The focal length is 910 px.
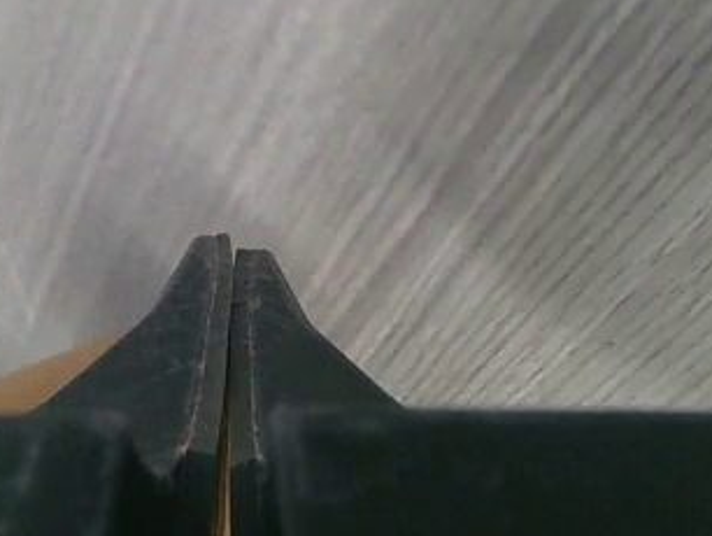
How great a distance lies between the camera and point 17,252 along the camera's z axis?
280 millimetres

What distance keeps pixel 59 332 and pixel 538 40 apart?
18.2cm

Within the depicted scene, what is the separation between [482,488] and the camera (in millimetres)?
34

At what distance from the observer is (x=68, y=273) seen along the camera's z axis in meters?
0.267

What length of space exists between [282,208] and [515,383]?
0.207ft

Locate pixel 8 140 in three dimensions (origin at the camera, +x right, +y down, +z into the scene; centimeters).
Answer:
(-10.5, -3.8, 26.2)

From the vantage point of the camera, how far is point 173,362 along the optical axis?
0.308ft

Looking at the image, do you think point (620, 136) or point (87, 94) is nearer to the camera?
point (620, 136)

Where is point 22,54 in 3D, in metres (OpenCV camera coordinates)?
(-0.094, -0.060, 0.245)

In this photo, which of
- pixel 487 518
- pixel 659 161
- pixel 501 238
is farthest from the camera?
pixel 501 238

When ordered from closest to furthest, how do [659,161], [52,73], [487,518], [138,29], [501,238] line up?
[487,518] < [659,161] < [501,238] < [138,29] < [52,73]

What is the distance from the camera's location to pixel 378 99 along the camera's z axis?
18.4 centimetres

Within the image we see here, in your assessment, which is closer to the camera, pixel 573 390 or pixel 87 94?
pixel 573 390

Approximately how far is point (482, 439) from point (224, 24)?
178mm

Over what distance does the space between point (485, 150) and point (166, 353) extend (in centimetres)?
9.5

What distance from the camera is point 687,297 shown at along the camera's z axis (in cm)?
16.4

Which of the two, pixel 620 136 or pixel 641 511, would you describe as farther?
pixel 620 136

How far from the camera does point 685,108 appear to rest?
15.2 centimetres

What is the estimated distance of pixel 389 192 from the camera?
191 millimetres

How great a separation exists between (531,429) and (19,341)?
28.7cm

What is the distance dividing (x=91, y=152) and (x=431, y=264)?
10.5 cm

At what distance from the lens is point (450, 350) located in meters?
0.196

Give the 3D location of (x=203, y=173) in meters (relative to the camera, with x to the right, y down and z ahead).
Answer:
(-0.037, -0.023, 0.220)
